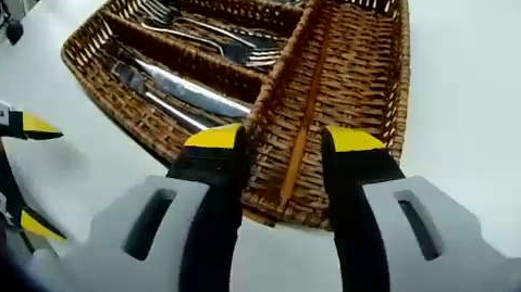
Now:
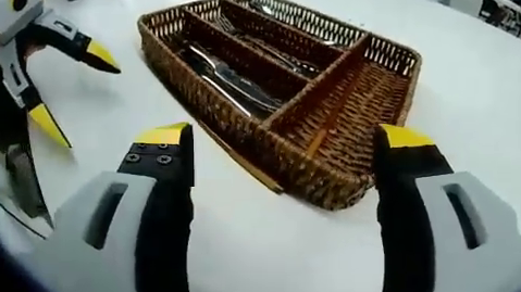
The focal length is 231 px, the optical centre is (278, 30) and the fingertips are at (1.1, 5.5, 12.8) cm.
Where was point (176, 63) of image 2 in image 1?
[111, 92]
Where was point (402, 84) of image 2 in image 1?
[387, 26]
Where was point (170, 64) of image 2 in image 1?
[105, 97]
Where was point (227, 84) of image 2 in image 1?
[173, 97]
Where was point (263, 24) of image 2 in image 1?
out of view
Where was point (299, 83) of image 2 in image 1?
[252, 81]
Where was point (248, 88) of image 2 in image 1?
[196, 97]
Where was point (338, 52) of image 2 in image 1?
[296, 13]
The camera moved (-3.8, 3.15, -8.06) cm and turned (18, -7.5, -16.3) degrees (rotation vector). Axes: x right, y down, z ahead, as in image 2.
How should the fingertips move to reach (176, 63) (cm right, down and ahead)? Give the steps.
Match in image 1: (111, 92)
Lens distortion: too large to triangulate
Depth ~ 22.5 cm
Right of the camera ~ -10.7 cm
Down from the camera ~ 3.6 cm
Offset = (right, down, depth) - fingertips = (-10.7, 3.6, 22.5) - (1.1, 5.5, 12.8) = (-11.8, -1.9, 9.7) cm
Would the fingertips close on that exact spot? no
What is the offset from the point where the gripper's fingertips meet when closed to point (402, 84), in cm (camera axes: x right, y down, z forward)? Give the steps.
Match in image 1: (387, 26)
Lens distortion: too large to triangulate
Depth ~ 30.0 cm
Right of the camera ~ 18.4 cm
Down from the camera ~ 8.1 cm
Offset = (right, down, depth) - fingertips = (18.4, 8.1, 30.0) - (1.1, 5.5, 12.8) = (17.3, 2.6, 17.2) cm
Would the fingertips close on that exact spot? no
